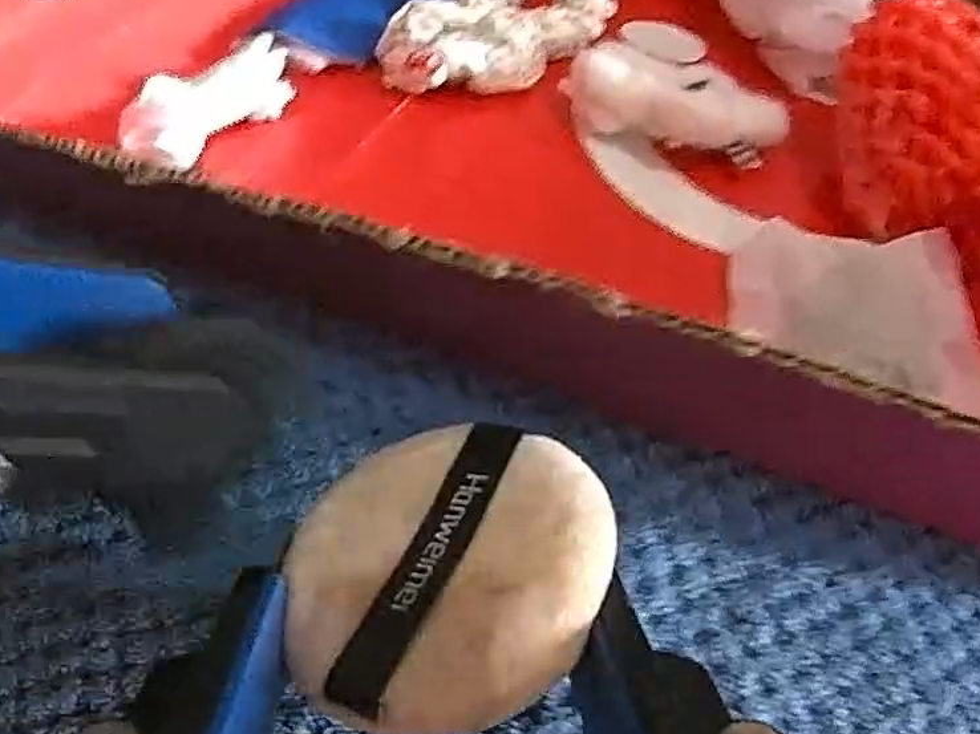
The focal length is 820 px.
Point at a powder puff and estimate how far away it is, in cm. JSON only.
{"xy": [450, 584], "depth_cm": 10.3}
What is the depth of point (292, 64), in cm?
25.0
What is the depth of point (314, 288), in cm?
16.6
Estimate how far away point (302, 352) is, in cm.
17.1
